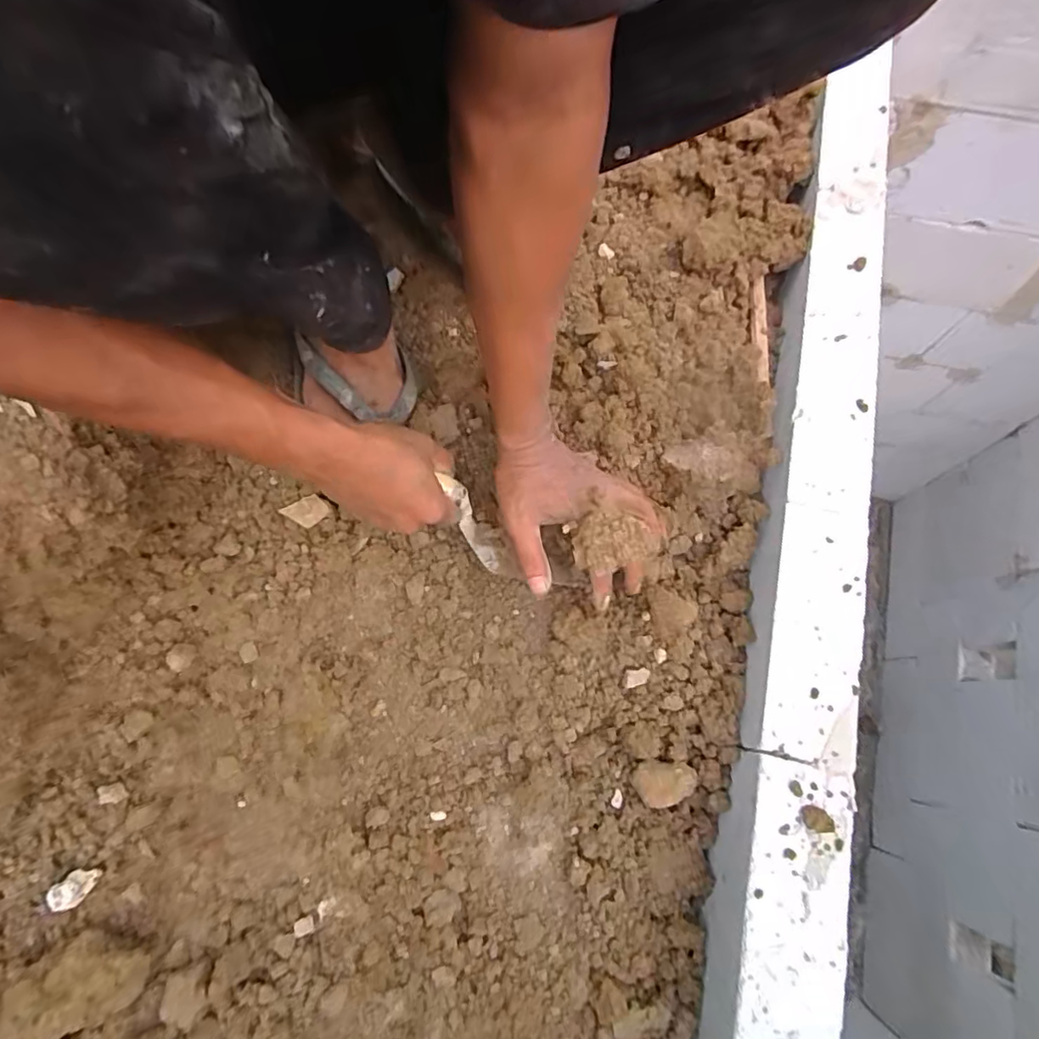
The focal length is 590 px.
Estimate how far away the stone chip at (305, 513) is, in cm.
54.1
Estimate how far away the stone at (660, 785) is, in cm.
51.8
